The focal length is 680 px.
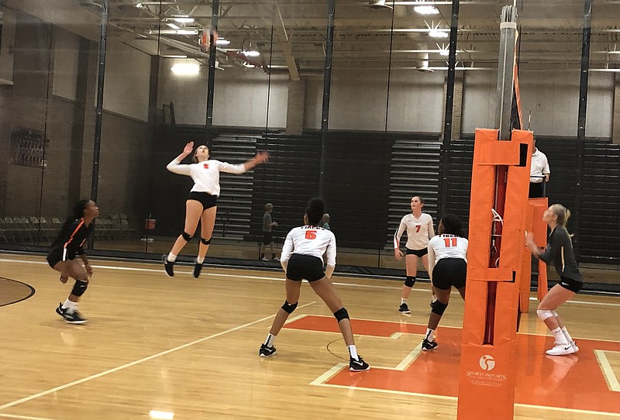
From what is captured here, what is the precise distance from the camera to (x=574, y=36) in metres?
13.8

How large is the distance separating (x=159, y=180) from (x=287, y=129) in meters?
3.17

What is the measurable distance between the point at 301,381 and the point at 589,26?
11.2m

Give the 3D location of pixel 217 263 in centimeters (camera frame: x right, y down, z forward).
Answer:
(-205, 119, 1502)

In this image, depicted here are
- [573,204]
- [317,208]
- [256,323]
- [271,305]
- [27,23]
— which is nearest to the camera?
[317,208]

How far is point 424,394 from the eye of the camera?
5.12 m

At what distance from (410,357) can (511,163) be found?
300 cm

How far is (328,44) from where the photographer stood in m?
14.8

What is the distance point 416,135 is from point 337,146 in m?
1.72

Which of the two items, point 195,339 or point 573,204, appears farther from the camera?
point 573,204

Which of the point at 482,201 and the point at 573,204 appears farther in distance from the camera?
the point at 573,204

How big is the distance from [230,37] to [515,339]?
12.6 m

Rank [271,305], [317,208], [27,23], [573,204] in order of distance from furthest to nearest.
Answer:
1. [27,23]
2. [573,204]
3. [271,305]
4. [317,208]

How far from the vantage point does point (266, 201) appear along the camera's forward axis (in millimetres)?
15117

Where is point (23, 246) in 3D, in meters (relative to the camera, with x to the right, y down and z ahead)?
(-6.65, 0.84, 15.71)

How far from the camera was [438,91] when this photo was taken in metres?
14.4

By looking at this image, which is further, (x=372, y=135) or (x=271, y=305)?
(x=372, y=135)

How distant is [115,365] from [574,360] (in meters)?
4.40

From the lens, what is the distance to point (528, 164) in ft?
13.2

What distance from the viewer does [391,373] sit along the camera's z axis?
578 cm

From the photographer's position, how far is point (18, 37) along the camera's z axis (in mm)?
16078

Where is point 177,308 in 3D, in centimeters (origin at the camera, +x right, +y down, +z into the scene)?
(-174, 130, 893)

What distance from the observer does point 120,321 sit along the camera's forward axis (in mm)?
7746
